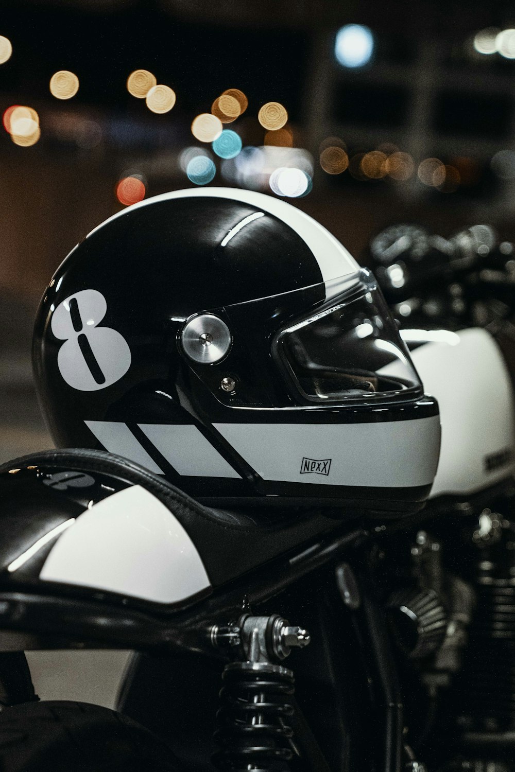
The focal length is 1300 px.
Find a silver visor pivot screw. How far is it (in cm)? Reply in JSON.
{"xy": [205, 339], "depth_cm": 102.8}
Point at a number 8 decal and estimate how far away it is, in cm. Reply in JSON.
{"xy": [89, 343], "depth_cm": 105.6}
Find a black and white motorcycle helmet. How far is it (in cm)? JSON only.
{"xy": [234, 357], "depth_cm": 103.5}
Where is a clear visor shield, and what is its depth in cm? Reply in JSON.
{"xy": [346, 348], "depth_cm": 112.4}
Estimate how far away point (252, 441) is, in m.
1.042
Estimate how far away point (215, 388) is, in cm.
103.4
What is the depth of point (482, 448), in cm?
144.6
